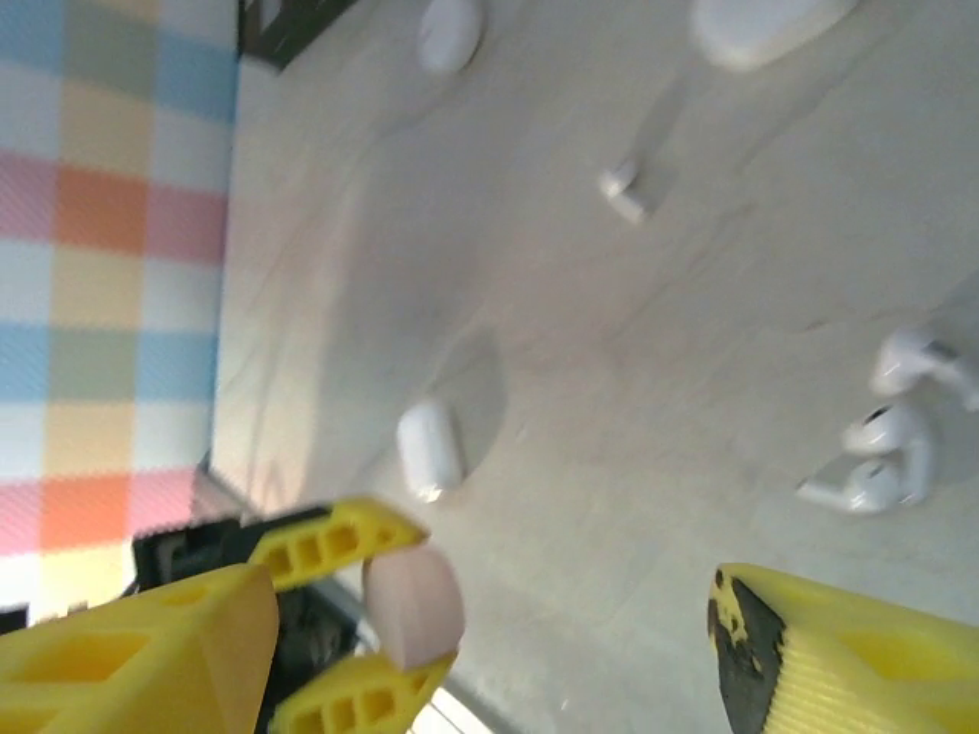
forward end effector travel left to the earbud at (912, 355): 10 cm.
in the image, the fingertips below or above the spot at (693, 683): Above.
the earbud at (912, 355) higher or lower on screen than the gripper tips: Higher.
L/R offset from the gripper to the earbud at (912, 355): 13 cm right.
